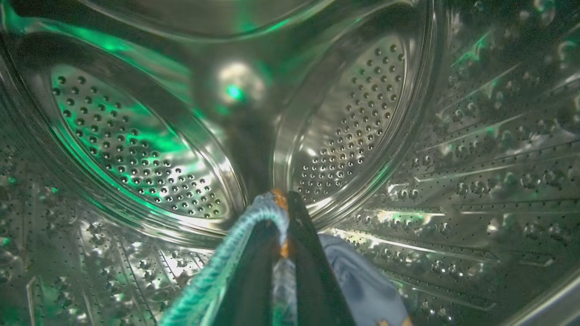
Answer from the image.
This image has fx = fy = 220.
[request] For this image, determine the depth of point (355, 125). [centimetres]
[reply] Roughly 31.9 centimetres.
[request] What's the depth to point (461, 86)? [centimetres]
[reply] Maybe 25.0 centimetres.
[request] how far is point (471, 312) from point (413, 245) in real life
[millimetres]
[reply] Somewhere around 81 millimetres.
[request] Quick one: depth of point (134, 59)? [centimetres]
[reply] 23.7 centimetres, roughly.
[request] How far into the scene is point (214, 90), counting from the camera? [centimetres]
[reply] Somewhere near 26.6 centimetres.
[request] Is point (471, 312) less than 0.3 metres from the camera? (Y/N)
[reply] Y.
